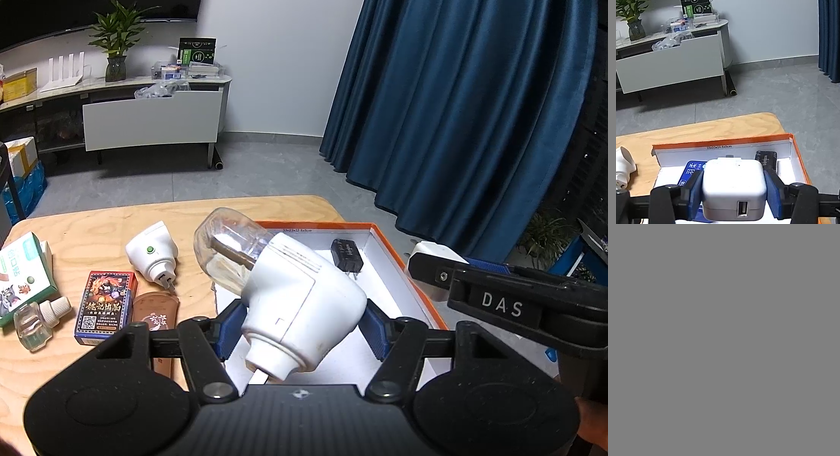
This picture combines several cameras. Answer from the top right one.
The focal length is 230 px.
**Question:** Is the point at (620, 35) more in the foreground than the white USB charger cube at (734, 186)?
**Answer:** no

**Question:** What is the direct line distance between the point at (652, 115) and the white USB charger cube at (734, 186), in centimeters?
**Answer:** ~137.9 centimeters

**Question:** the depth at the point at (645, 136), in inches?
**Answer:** ~19.3 inches

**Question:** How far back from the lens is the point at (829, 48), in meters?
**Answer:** ~1.481 meters

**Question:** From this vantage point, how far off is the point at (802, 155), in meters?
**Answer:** ~0.938 meters

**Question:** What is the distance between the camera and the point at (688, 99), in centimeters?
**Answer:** ~153.1 centimeters

